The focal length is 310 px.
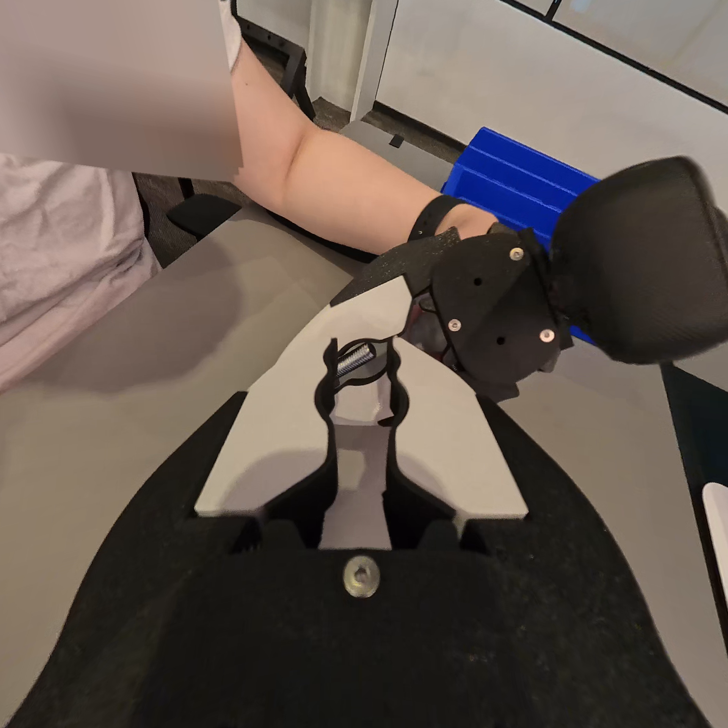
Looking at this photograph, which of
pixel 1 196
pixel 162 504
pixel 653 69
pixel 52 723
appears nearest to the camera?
pixel 52 723

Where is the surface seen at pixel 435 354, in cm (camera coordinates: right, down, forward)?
(4.2, -0.6, 17.9)

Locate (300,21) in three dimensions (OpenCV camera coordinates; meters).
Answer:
(-0.445, -2.381, 2.125)

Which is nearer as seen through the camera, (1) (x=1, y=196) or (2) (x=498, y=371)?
(2) (x=498, y=371)

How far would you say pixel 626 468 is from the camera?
31.1cm

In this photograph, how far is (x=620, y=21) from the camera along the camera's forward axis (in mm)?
1738

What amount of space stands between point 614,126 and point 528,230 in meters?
2.88

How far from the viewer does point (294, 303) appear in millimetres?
313

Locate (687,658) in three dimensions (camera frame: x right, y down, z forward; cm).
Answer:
(24.8, 22.5, 23.4)

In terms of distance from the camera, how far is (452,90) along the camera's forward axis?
214.7 centimetres

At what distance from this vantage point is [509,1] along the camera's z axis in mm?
1799

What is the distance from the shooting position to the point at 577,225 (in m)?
0.07

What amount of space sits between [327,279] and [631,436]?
0.38 meters

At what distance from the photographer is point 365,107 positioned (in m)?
2.23

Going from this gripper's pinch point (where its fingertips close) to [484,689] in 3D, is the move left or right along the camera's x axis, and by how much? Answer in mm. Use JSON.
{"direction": "right", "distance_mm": 16}

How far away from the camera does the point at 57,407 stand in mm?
216

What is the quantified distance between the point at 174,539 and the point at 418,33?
9.705 ft

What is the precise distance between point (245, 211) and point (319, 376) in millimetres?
345

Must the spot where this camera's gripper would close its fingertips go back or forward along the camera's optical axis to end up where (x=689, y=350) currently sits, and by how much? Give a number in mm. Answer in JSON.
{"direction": "back", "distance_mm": 78}

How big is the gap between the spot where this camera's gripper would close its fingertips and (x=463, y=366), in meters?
0.05

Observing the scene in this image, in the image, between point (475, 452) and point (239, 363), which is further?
point (239, 363)

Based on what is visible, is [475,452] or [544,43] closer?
[475,452]

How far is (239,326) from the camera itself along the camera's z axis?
0.934ft

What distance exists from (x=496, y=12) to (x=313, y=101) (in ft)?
4.04

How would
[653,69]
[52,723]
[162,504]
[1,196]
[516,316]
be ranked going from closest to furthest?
1. [52,723]
2. [162,504]
3. [516,316]
4. [1,196]
5. [653,69]

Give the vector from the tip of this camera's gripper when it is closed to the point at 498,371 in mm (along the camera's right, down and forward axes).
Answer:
(66, 13, 5)

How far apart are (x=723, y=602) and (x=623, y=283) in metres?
0.40
